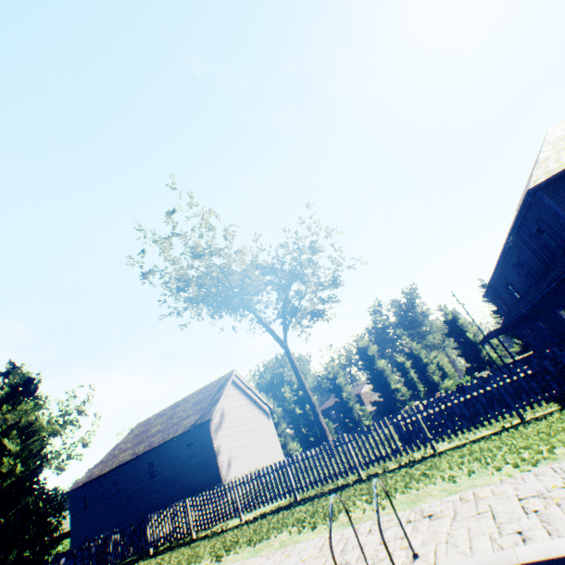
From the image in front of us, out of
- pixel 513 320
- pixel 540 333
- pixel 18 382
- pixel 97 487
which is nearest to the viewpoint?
pixel 18 382

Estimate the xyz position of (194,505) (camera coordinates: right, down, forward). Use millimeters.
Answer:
(-3858, 9689, 13011)

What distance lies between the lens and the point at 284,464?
11.7 metres

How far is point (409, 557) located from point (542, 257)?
1721 cm

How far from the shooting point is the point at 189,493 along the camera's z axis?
2485 cm

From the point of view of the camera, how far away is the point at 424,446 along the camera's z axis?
9731 mm

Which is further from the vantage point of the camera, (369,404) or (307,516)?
(369,404)

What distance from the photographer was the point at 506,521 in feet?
12.7

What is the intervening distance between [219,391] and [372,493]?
924 inches

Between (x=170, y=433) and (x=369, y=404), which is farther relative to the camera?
(x=369, y=404)

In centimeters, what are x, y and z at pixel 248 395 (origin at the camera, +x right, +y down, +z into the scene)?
(-373, 1232, 3262)

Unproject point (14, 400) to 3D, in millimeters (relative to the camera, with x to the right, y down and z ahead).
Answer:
(-16014, 7052, 17561)

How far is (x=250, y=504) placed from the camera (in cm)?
1187

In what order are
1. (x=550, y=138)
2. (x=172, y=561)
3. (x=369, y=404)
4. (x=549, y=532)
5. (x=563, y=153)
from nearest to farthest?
(x=549, y=532) < (x=172, y=561) < (x=563, y=153) < (x=550, y=138) < (x=369, y=404)

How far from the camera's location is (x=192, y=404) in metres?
30.8

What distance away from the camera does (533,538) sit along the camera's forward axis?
10.9 feet

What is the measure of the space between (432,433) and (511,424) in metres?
2.19

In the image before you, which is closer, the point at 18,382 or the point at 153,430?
the point at 18,382

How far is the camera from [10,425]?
16.7m

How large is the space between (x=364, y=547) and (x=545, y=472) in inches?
121

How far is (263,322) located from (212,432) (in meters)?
10.3

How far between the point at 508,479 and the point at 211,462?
2463 centimetres

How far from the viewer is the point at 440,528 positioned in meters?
4.42
